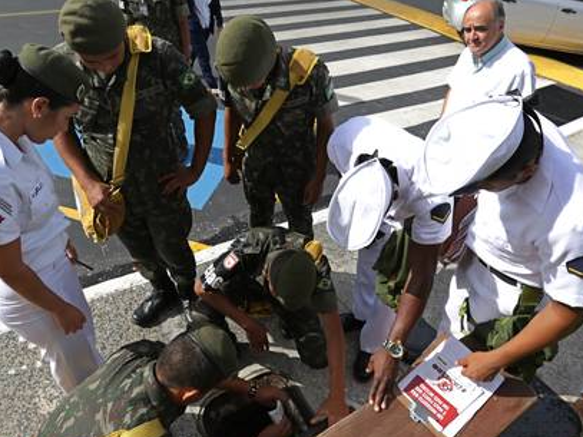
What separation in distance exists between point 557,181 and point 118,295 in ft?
9.52

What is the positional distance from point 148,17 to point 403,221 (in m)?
3.86

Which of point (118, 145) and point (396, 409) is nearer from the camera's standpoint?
point (396, 409)

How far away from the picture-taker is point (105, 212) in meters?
2.84

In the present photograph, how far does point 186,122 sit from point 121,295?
2.80 metres

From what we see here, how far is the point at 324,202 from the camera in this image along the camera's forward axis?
188 inches

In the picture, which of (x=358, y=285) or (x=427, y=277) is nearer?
(x=427, y=277)

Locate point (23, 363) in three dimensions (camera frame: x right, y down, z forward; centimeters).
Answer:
(-164, 89, 306)

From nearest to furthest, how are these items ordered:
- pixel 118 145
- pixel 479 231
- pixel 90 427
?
pixel 90 427 → pixel 479 231 → pixel 118 145

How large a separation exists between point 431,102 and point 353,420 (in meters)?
5.59

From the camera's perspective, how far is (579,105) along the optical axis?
6860 mm

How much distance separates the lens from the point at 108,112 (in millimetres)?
2722

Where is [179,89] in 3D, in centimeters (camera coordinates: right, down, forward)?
(-64, -74, 285)

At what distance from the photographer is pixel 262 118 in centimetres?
293

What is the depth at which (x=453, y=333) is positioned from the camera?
2.51m

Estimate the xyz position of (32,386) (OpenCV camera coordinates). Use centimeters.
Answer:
(-153, 99, 295)

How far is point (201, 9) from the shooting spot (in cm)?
614

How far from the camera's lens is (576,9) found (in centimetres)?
760

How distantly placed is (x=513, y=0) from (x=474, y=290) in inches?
279

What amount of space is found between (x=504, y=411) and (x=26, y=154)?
7.39ft

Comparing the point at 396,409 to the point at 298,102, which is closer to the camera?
the point at 396,409

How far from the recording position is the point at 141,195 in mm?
2967

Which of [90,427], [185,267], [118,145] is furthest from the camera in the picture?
[185,267]
